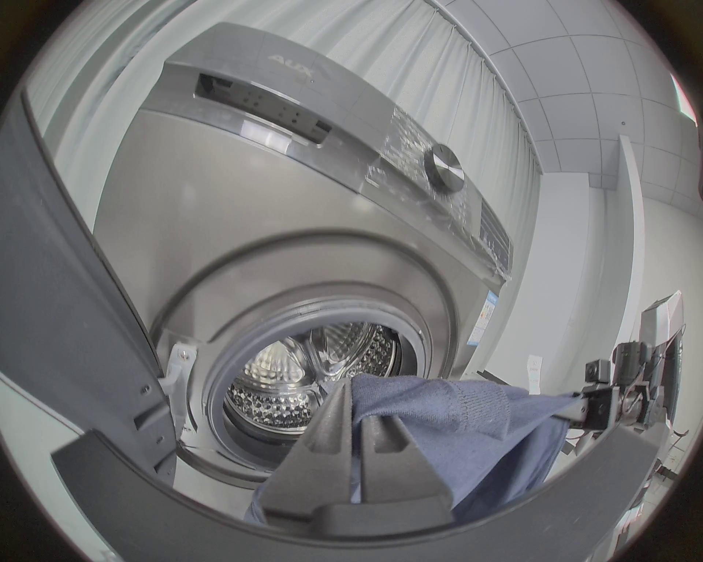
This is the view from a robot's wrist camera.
Question: Need depth of the spot at (488, 152) from the camera. Reply in plain English.
Answer: 1066 millimetres or so.

Question: At what distance from the camera does the spot at (449, 225) appear? Reply in plain English.
Answer: Roughly 222 millimetres.

Question: The spot at (422, 347) is how far from the spot at (347, 205)? Reply in plain English.
Answer: That's roughly 230 millimetres.

Question: Estimate how far from the lens the spot at (292, 304) is. Reply in plain English.
Answer: Roughly 177 millimetres.

Question: 56 millimetres: is the spot at (254, 193) farther than that from the camera?
Answer: yep

